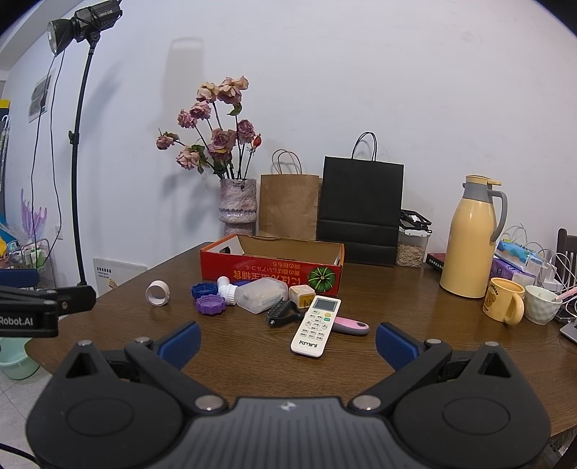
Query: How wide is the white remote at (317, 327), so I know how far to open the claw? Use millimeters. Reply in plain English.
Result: The physical width of the white remote at (317, 327) comes out to 47 millimeters.
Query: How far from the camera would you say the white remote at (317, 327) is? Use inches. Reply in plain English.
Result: Along the camera's viewing axis, the white remote at (317, 327) is 15.7 inches out.
